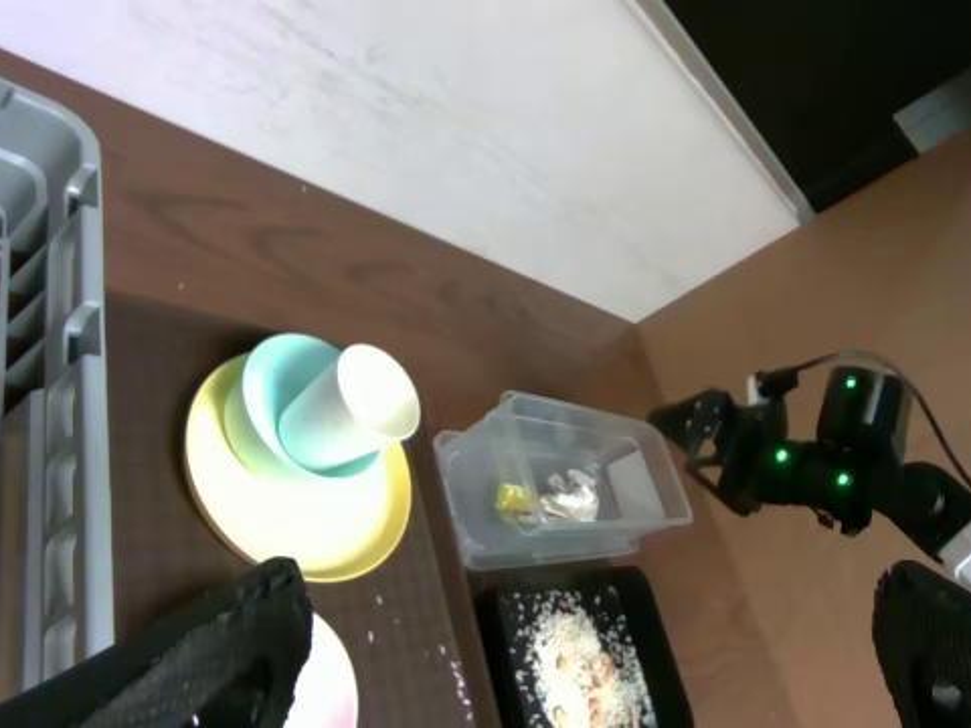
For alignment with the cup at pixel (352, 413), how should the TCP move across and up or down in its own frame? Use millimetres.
Left: 158mm, then down: 154mm
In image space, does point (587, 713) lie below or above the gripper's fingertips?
Below
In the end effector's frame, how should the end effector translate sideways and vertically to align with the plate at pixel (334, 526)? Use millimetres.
Left: 189mm, then down: 255mm
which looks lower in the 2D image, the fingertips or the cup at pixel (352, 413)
The fingertips
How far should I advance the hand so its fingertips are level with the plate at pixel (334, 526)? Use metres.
~0.319m
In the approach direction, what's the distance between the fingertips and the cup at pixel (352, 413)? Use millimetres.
~315mm
